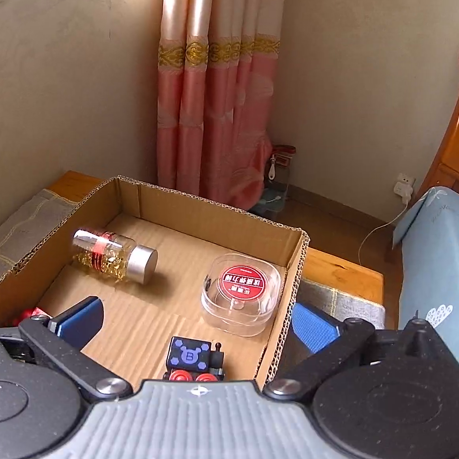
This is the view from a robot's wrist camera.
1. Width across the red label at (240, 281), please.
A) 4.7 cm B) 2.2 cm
A
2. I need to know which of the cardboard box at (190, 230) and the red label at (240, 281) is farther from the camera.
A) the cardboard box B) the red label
A
